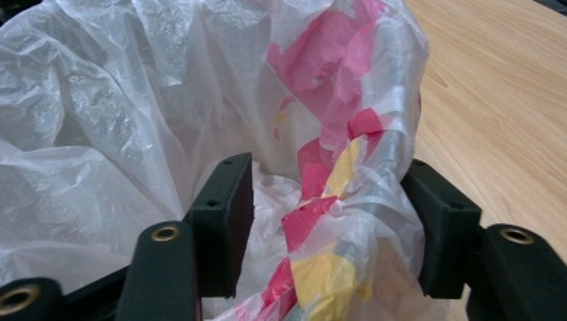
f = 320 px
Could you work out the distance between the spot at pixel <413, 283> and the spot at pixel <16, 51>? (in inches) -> About 8.3 inches apart.
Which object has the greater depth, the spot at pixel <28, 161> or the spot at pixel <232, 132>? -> The spot at pixel <232, 132>, I'd say.
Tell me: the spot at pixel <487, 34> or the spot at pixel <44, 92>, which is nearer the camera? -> Closer: the spot at pixel <44, 92>
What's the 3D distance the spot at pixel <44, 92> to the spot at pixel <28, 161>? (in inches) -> Just about 1.5 inches.
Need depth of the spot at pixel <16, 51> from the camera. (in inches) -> Close to 6.5 inches.
